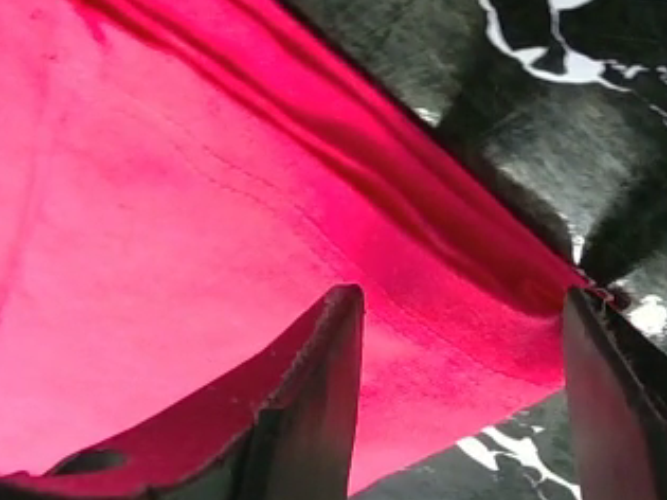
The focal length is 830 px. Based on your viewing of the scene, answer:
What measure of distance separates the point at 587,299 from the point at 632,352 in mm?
26

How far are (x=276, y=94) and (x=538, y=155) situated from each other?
4.8cm

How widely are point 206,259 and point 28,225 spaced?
5.1 centimetres

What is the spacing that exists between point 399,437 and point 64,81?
107 mm

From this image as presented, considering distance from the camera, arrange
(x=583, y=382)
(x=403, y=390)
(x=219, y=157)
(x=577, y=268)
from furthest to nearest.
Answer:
(x=403, y=390) → (x=219, y=157) → (x=577, y=268) → (x=583, y=382)

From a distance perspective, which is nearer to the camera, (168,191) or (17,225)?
(168,191)

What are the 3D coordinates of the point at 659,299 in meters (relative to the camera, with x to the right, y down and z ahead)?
(0.058, 0.009, 0.143)

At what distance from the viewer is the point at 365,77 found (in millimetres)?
141

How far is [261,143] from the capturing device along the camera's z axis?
0.159 metres

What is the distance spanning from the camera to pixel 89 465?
3.11 inches

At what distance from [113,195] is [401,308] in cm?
6.8

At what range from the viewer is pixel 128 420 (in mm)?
263

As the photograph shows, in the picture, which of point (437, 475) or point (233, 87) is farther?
point (437, 475)

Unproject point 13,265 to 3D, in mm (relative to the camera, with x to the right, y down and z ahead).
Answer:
(-82, 4, 231)

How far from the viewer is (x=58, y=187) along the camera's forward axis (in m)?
0.198

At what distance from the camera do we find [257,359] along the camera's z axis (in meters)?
0.112

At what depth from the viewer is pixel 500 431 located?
190mm

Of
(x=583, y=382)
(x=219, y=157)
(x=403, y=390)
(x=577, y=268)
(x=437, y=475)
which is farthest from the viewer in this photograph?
(x=437, y=475)

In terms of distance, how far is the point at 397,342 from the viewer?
0.179m

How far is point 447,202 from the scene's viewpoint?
14.8 centimetres

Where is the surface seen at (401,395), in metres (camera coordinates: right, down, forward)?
(0.016, 0.032, 0.189)

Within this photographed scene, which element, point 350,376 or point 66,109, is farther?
point 66,109

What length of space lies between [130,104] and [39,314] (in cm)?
9.6
